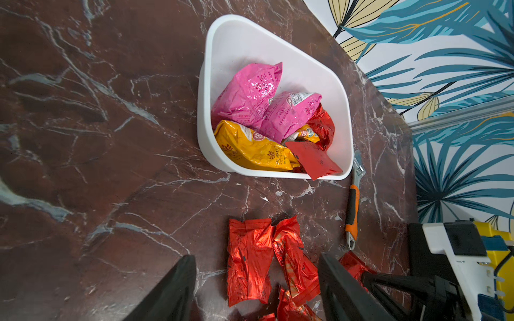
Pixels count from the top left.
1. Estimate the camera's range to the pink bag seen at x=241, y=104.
Approximately 0.192 m.
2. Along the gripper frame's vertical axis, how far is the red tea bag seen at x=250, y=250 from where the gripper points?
Down: 0.091 m.
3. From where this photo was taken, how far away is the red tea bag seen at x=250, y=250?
Approximately 0.206 m.
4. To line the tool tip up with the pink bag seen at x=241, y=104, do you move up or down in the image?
Up.
